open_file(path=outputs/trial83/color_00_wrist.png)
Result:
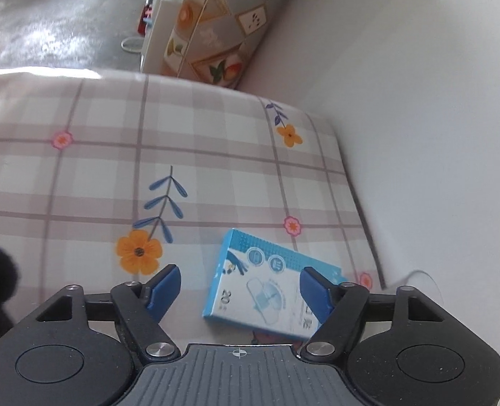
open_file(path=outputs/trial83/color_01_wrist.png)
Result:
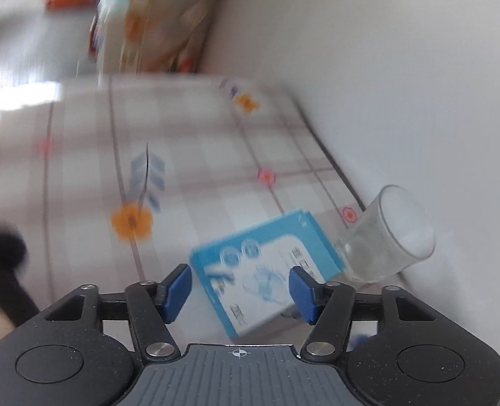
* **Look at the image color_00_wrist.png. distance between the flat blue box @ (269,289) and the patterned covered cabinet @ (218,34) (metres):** 0.496
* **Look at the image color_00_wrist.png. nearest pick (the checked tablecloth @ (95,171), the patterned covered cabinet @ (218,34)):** checked tablecloth
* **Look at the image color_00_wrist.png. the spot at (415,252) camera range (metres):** 0.258
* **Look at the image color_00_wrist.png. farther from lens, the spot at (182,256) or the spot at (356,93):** spot at (356,93)
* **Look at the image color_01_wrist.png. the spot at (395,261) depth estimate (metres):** 0.199
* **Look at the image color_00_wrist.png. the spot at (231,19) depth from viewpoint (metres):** 0.441
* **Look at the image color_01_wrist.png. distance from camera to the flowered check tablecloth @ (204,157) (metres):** 0.264
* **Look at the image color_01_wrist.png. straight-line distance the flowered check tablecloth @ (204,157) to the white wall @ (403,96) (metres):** 0.230
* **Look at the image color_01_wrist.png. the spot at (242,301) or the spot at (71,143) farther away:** spot at (71,143)
